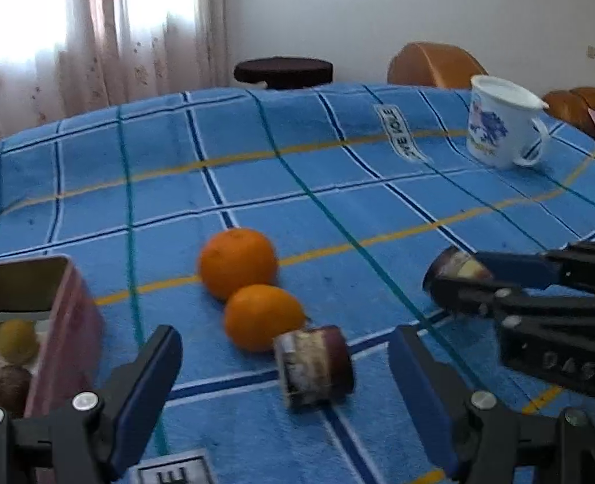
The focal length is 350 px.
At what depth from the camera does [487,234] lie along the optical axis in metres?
0.257

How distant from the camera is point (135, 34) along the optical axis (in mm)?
1287

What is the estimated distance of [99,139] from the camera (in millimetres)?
316

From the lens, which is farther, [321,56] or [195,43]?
[321,56]

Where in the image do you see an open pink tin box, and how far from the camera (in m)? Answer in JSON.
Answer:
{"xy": [66, 307], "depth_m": 0.140}

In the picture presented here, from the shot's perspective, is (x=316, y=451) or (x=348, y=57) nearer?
(x=316, y=451)

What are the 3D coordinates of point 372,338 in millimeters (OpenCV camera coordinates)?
(41, 52, 183)

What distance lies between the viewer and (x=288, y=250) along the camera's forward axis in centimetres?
24.1

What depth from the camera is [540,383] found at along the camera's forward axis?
5.87 inches

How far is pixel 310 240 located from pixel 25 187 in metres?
0.303

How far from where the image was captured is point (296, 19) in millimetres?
2082

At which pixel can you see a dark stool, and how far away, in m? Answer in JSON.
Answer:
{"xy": [282, 70], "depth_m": 1.829}

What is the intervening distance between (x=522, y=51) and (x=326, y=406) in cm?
281.5

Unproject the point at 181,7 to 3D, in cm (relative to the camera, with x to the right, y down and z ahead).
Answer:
(-65.3, -135.0, 159.3)

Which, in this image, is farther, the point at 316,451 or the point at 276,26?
the point at 276,26

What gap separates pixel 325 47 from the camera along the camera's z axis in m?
2.175

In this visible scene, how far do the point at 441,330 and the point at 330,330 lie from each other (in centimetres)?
7.9

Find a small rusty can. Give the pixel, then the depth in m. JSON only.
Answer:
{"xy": [316, 367], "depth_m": 0.137}

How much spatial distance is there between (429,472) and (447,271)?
10.3cm

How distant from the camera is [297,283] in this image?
0.708 ft
